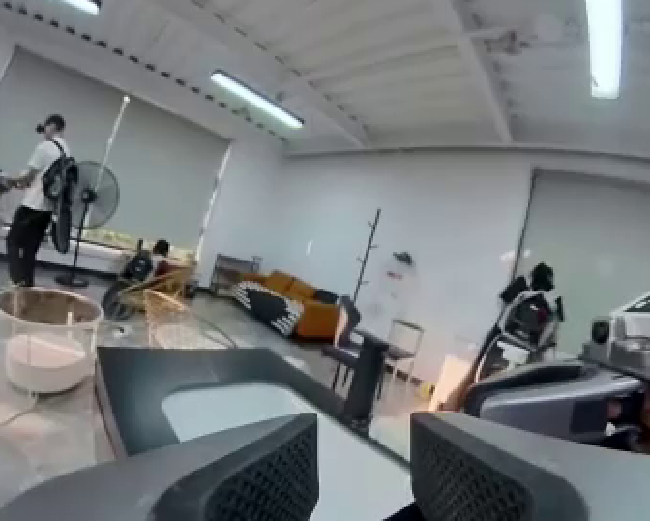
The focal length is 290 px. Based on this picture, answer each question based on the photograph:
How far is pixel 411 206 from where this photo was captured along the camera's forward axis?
11.518 ft

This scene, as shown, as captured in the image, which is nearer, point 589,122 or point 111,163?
point 589,122

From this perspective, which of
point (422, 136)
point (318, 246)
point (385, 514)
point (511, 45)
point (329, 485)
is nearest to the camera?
point (385, 514)

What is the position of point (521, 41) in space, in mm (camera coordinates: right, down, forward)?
(1123, -1334, 1284)

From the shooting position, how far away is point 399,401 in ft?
8.061

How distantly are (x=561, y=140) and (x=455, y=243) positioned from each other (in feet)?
5.184

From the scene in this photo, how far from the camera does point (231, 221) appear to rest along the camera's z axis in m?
4.898

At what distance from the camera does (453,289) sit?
2.923 metres

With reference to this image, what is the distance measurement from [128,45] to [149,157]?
5.142 feet

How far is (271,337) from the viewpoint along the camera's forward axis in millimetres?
3382

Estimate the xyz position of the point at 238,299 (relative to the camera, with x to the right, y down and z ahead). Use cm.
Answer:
(-127.4, 56.4, 427.2)

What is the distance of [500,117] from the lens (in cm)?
229.6

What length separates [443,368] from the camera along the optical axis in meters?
2.374

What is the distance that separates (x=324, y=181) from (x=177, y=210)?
92.26 inches

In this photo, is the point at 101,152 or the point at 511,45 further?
the point at 101,152

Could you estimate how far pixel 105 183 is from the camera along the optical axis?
3224 millimetres

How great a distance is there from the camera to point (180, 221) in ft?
14.642

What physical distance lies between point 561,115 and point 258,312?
4.171 metres

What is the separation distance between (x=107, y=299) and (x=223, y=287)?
2141 mm

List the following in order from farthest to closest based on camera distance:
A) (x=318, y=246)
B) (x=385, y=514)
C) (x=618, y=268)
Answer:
1. (x=318, y=246)
2. (x=618, y=268)
3. (x=385, y=514)

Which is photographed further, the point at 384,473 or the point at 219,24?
the point at 219,24

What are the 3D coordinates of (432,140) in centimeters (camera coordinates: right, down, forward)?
(130.1, -150.7, 334.1)

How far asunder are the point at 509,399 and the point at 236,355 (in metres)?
0.745
